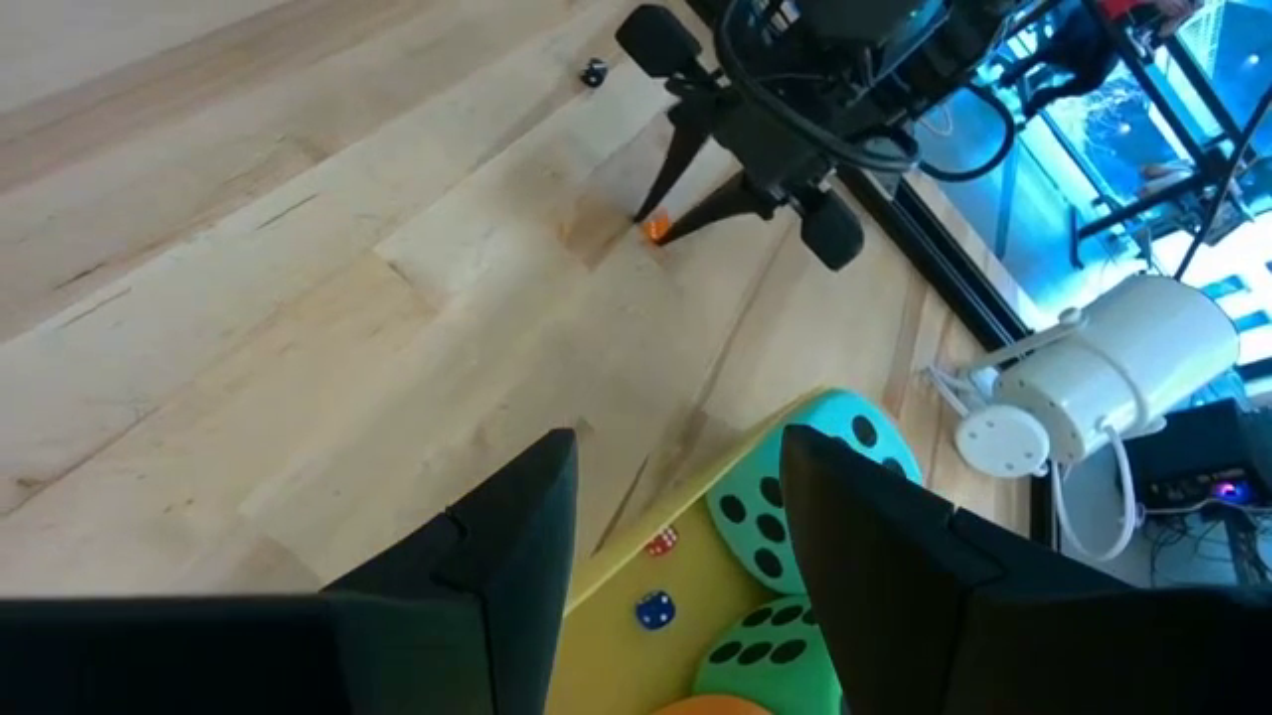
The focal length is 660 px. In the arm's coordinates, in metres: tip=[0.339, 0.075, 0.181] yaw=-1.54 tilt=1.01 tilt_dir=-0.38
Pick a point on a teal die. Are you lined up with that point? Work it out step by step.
Teal die: at (744, 497)
Where the gripper would land if lowered vertically: (385, 621)
Gap right in the image ≈ 0.158 m
Gap up in the image ≈ 0.069 m
Image right, in the arm's axes = (cos(yaw), sin(yaw)) = (cos(-1.54), sin(-1.54)) = (0.031, -1.000)
Image up, in the arm's axes = (-sin(yaw), cos(yaw)) = (1.000, 0.031)
Move = gap right × image right + gap up × image up = 0.158 × (0.031, -1.000) + 0.069 × (1.000, 0.031) = (0.074, -0.156) m
New position = tip + move = (0.339, 0.075) + (0.074, -0.156) = (0.413, -0.081) m
Length of the move = √(0.074² + (-0.156)²) = 0.173 m
Lined up (within 0.02 m)? 0.173 ≥ 0.02, so no
